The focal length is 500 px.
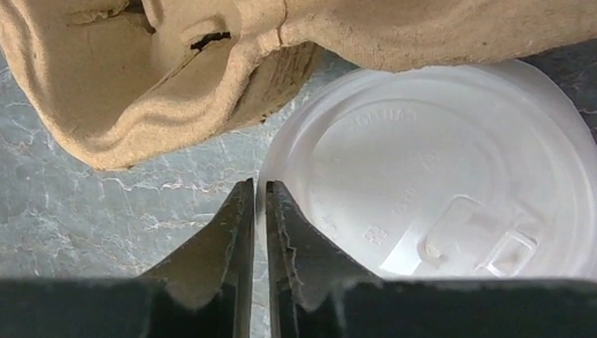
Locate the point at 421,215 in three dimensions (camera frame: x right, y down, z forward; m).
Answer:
(0.039, 0.015, 0.163)

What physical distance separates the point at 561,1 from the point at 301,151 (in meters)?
0.092

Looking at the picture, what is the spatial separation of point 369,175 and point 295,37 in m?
0.065

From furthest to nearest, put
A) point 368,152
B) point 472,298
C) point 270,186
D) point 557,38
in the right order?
point 368,152, point 270,186, point 557,38, point 472,298

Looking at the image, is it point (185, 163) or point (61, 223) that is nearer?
point (185, 163)

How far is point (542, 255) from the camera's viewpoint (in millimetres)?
155

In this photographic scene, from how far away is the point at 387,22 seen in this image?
10.4 centimetres

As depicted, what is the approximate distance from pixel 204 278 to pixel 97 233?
0.247 metres

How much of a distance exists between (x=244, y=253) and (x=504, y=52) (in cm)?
5.9

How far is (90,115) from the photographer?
16.7cm

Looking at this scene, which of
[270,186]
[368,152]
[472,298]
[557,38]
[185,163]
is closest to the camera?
[472,298]

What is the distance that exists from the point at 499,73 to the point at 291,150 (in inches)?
2.57

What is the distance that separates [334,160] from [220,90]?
0.170 ft

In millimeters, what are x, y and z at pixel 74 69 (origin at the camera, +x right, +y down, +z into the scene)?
(-79, -35, 167)

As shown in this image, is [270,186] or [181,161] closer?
[270,186]

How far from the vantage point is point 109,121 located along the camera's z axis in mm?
164

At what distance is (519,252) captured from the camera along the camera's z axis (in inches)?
6.20

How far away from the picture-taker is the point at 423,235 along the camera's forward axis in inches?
6.50

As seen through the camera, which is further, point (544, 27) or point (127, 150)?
point (127, 150)

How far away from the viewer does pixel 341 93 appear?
0.504 feet

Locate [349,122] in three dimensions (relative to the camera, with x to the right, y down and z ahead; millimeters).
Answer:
(16, -15, 158)

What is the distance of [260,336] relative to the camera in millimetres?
82

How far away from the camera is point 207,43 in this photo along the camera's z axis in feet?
0.567
